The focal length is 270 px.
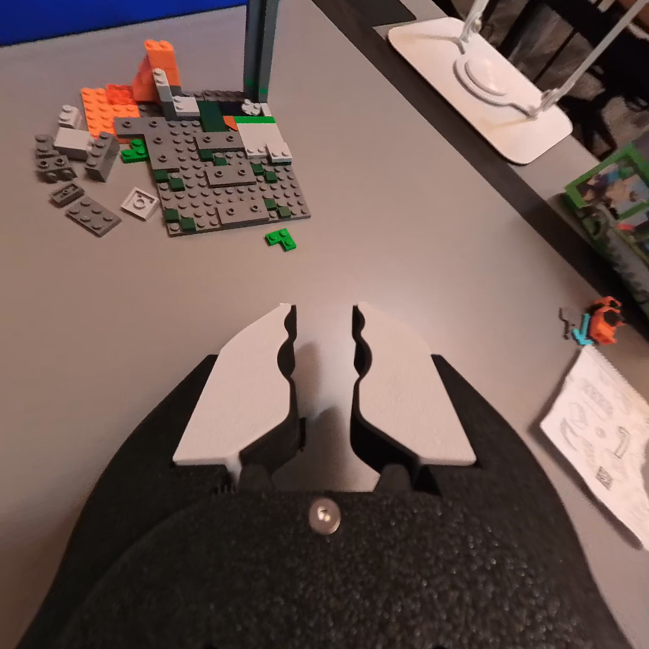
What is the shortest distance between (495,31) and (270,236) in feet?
9.929

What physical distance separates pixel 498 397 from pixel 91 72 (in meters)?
0.380

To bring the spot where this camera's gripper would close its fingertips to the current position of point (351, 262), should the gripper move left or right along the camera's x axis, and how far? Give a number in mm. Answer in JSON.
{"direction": "right", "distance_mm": 20}

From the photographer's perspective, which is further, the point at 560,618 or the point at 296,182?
the point at 296,182

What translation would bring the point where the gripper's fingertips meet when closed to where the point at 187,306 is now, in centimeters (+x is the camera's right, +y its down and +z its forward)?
(-8.2, -0.2, 1.8)

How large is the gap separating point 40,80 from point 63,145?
73 millimetres

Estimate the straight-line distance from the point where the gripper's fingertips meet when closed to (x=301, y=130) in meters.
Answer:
0.184

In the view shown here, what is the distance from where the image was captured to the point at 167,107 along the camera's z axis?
0.192 m

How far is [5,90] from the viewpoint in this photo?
0.181 meters

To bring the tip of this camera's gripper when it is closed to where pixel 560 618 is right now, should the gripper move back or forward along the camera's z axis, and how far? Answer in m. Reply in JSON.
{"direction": "back", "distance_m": 0.105}

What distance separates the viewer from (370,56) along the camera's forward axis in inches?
11.72

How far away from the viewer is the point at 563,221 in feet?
0.924

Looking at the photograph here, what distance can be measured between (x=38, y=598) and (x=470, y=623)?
16.8cm

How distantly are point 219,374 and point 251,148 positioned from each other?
18.9 cm

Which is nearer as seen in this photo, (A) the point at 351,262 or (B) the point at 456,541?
(B) the point at 456,541

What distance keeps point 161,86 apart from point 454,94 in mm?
302

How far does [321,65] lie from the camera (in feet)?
0.892

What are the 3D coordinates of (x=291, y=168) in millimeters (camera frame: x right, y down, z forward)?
(-26, -122, 212)

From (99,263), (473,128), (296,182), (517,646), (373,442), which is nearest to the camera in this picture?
(517,646)

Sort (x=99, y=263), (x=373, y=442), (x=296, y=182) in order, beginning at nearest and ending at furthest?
(x=373, y=442), (x=99, y=263), (x=296, y=182)

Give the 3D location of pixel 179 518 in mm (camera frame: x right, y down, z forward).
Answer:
(-26, 35, 49)

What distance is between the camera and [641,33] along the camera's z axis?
1.138 meters

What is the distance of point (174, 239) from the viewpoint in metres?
0.175

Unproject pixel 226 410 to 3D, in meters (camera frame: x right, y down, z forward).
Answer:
(-0.027, 0.023, 0.074)

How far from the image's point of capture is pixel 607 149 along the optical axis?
1.743 m

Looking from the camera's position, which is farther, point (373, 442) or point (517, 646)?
point (373, 442)

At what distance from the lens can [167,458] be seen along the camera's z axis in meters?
0.063
